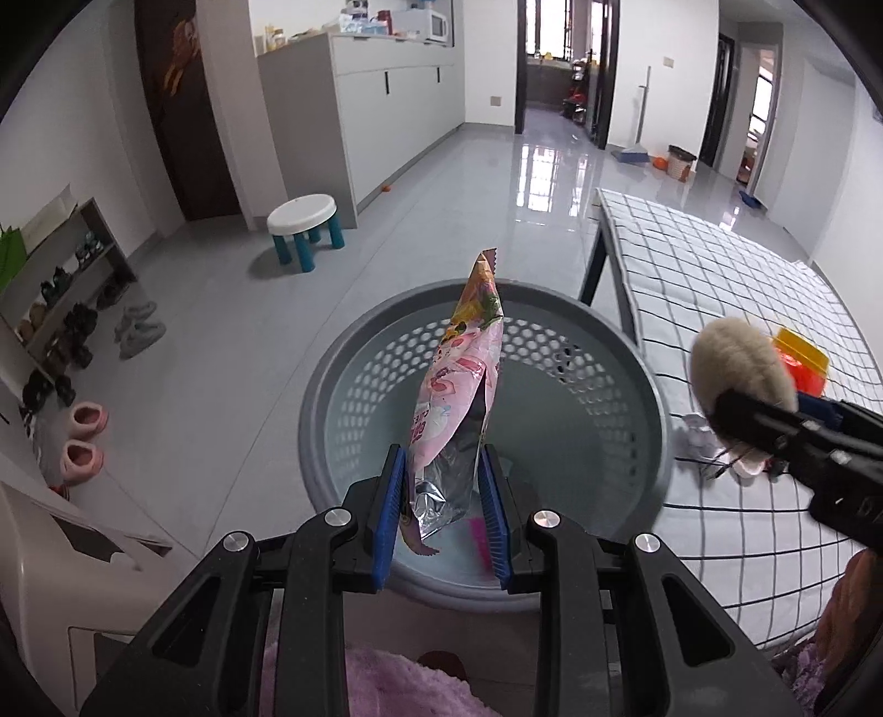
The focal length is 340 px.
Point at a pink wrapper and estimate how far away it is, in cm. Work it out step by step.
Location: (452, 412)
Edge pixels: (419, 393), (489, 409)
Size in pixels = sqrt((489 - 419)^2 + (409 - 393)^2) = 72 px
True size ≈ 2.6 cm
Distance from the camera = focal length * true size / size in pixels = 340 * 2.6 / 72 = 12.3 cm
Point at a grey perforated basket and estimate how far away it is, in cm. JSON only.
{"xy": [578, 427], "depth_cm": 32.4}
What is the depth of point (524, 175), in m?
1.711
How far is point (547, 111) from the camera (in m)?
3.518
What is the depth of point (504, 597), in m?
0.142
